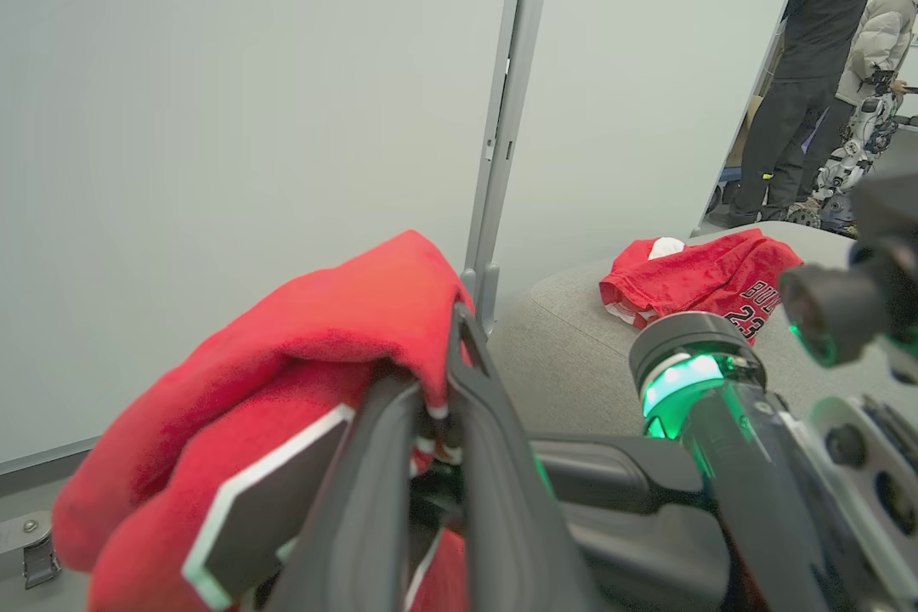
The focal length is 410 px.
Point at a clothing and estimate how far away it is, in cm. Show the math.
Position in the image: (798, 99)
Opposite edges: (748, 138), (803, 159)
Apparent span = √((803 - 748)² + (159 - 138)²) = 59 px
Real span ≈ 31.2 cm
Distance = focal length · real span / apparent span = 410 · 31.2 / 59 = 216.8 cm
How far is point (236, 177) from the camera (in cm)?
54.3
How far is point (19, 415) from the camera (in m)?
0.51
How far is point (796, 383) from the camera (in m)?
0.41
